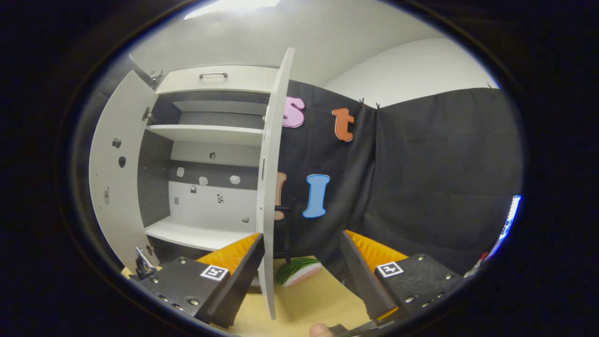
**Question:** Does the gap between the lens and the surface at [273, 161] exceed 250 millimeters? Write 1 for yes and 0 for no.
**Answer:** 0

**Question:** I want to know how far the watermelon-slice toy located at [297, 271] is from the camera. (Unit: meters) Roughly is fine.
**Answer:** About 0.84 meters.

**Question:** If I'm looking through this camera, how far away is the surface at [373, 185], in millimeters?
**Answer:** About 946 millimeters.

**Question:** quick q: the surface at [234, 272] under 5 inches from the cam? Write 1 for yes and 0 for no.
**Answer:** 1

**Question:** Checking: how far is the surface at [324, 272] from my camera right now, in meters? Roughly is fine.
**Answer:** About 0.92 meters.

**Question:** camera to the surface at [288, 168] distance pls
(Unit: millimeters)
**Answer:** About 832 millimeters.

